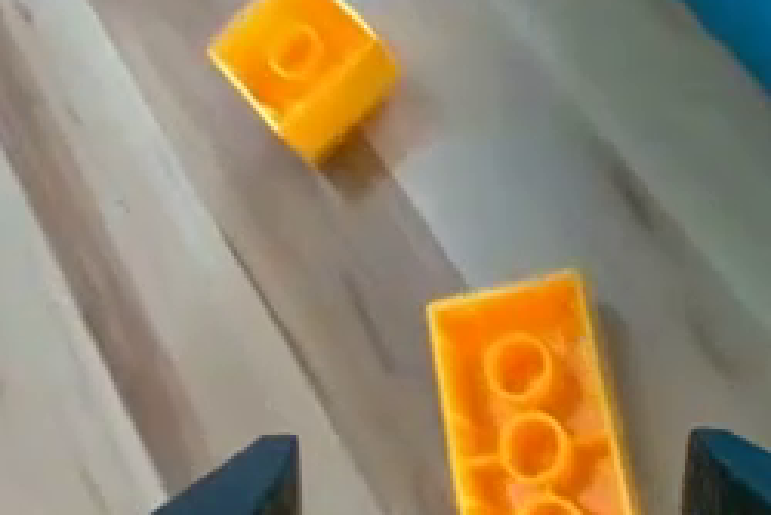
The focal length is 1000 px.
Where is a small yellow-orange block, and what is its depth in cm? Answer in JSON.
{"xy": [300, 60], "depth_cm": 24.1}
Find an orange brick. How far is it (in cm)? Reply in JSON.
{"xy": [541, 488], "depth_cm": 19.1}
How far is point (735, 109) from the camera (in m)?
0.219
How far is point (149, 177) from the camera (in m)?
0.269
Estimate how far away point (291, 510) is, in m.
0.097
